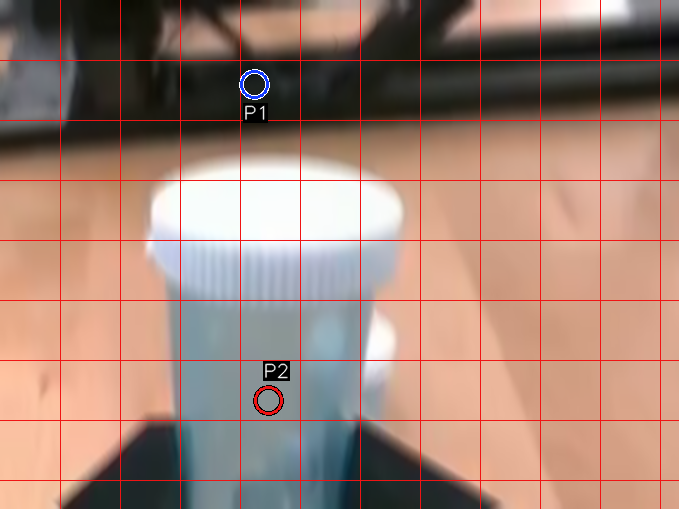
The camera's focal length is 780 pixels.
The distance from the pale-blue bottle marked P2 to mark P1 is 42.0 centimetres.
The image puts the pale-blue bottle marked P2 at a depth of 8.1 centimetres.
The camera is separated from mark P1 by 48.1 centimetres.
